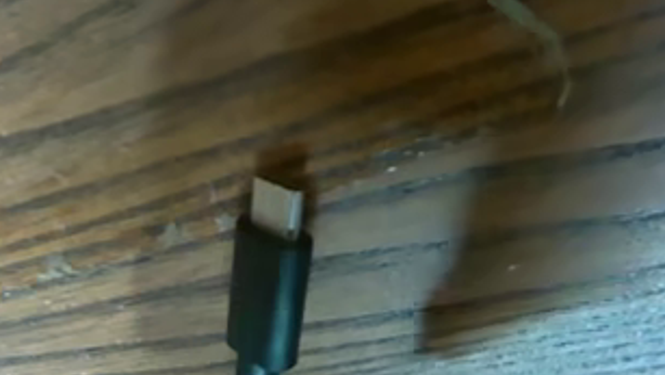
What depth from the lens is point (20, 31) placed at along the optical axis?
0.097 metres

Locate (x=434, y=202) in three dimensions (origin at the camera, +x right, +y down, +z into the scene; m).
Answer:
(0.014, 0.002, 0.097)

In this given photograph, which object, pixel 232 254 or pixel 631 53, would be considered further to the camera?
pixel 232 254

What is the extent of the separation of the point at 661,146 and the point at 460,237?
0.027 m

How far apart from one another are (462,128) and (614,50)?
0.064 ft

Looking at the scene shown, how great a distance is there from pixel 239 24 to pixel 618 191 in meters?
0.053

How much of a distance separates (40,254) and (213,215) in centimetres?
3.4

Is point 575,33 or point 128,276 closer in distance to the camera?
point 575,33

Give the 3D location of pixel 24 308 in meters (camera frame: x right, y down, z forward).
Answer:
(-0.055, 0.022, 0.121)

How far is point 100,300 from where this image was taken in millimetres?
117

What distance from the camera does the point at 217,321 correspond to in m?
0.113

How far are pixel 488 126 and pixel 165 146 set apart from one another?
4.5cm

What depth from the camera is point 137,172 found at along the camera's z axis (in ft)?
0.341

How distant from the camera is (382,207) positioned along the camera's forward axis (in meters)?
0.099

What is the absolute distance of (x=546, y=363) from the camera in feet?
0.345

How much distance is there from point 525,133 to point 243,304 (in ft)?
0.147

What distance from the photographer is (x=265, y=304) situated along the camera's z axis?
9.9 cm

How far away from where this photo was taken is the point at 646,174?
90 millimetres

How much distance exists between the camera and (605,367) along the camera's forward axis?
10.4cm

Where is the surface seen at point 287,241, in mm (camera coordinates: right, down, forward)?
(-6, 7, 97)
